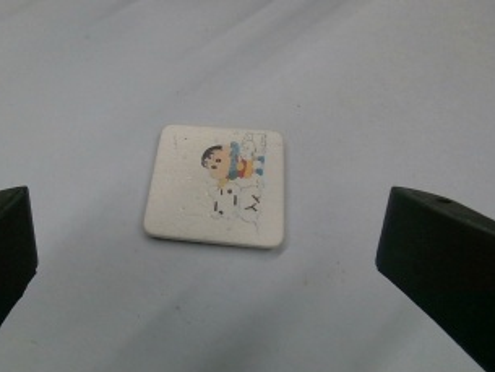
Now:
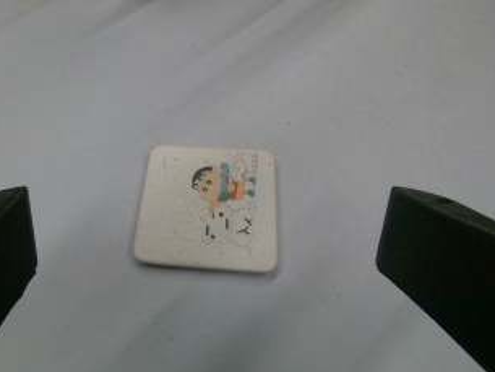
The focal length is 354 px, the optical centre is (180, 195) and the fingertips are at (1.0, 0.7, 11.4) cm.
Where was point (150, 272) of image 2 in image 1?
[159, 245]
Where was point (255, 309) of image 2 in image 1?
[261, 282]
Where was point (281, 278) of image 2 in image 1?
[287, 254]
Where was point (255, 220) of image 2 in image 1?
[263, 197]
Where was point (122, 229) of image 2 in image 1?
[133, 204]
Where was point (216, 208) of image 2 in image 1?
[224, 186]
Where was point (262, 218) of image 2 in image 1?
[269, 196]
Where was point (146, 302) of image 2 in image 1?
[155, 274]
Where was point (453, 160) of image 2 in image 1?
[461, 144]
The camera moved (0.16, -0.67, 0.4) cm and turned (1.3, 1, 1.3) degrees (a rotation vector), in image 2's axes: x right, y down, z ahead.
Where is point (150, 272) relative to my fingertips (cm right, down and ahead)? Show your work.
Same point in image 1: (159, 245)
Lens distortion: small
Corrected for the turn = (159, 245) rotated by (-1.3, -1, -1.3) degrees = (154, 254)
Parallax in y = 254 - 272 = -18 px
Pixels from centre = 254 - 195 = 59 px
Depth = (focal length × move down - pixels from centre × move ahead) / parallax = (354 × (-0.67) - 59 × 0.4) / (-18) = (-237.18 - 23.6) / (-18) = -260.78 / (-18) = 14.5 cm
Right of the camera = (x - centre x) × depth / focal length = (150 - 180) × 14.5 / 354 = -1.2 cm
Down from the camera = (y - centre y) × depth / focal length = (272 - 195) × 14.5 / 354 = 3.2 cm
From the fingertips = (right, down, depth) - fingertips = (-1.2, 3.2, 14.5) - (1.0, 0.7, 11.4) = (-2.2, 2.5, 3.1) cm
Between the fingers? no
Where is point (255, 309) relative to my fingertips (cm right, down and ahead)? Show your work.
Same point in image 1: (261, 282)
Lens distortion: small
Corrected for the turn = (261, 282) rotated by (-1.3, -1, -1.3) degrees = (257, 288)
Parallax in y = 288 - 309 = -21 px
Pixels from centre = 288 - 195 = 93 px
Depth = (focal length × move down - pixels from centre × move ahead) / parallax = (354 × (-0.67) - 93 × 0.4) / (-21) = (-237.18 - 37.2) / (-21) = -274.38 / (-21) = 13.1 cm
Right of the camera = (x - centre x) × depth / focal length = (255 - 180) × 13.1 / 354 = 2.8 cm
Down from the camera = (y - centre y) × depth / focal length = (309 - 195) × 13.1 / 354 = 4.2 cm
From the fingertips = (right, down, depth) - fingertips = (2.8, 4.2, 13.1) - (1.0, 0.7, 11.4) = (1.8, 3.5, 1.7) cm
Between the fingers? no
